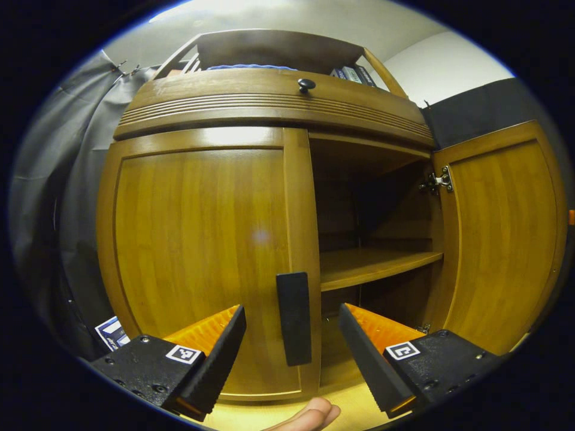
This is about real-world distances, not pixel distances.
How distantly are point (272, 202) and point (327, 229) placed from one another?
15.73 inches

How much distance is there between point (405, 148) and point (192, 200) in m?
0.332

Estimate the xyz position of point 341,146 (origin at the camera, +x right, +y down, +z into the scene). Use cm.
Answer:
(8.0, -11.6, 25.8)

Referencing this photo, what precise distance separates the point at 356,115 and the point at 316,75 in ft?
0.383

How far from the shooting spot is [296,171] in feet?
0.677

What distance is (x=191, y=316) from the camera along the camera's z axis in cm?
16.2

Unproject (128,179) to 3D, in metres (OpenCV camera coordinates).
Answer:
(-0.183, -0.048, 0.161)

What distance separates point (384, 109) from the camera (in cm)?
25.4

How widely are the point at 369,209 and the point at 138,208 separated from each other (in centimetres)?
54.3

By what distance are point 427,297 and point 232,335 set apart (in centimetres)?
40.4

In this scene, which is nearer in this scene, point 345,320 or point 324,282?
point 345,320

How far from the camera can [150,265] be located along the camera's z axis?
15.9 cm

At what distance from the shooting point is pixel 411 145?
0.267m

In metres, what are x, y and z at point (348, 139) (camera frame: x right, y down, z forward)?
(0.085, -0.122, 0.239)

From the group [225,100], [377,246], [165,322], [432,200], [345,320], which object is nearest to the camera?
[345,320]

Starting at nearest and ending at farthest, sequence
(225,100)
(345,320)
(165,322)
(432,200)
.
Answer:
1. (345,320)
2. (165,322)
3. (225,100)
4. (432,200)

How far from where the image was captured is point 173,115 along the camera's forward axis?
0.585 feet

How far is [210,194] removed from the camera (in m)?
0.184

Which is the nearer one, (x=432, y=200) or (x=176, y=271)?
(x=176, y=271)

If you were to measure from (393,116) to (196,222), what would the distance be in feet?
1.160

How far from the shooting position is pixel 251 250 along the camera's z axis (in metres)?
0.187

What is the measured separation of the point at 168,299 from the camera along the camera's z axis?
15.9 cm
